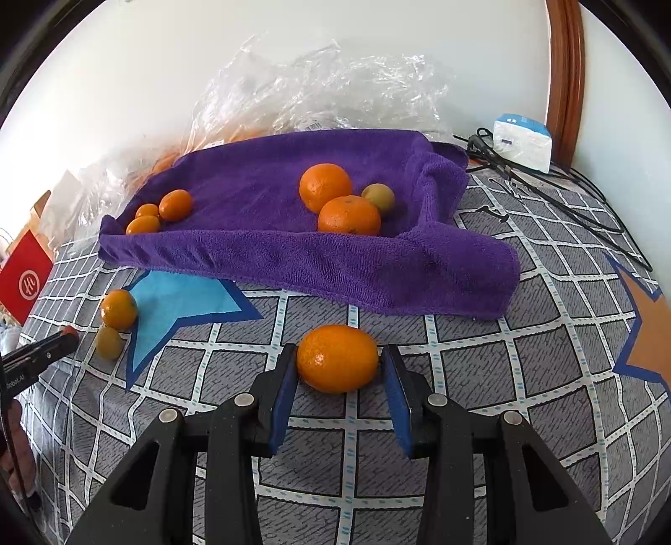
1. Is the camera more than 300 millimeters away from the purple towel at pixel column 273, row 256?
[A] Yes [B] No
B
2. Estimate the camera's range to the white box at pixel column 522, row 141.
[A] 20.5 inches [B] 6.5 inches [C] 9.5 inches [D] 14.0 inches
C
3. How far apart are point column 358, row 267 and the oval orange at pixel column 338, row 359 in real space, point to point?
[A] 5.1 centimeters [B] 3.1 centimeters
A
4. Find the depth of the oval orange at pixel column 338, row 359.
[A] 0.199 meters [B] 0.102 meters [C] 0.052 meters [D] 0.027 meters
B
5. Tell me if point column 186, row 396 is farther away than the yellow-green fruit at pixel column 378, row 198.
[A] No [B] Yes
A
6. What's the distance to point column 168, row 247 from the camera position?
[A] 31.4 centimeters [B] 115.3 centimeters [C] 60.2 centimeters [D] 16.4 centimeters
D
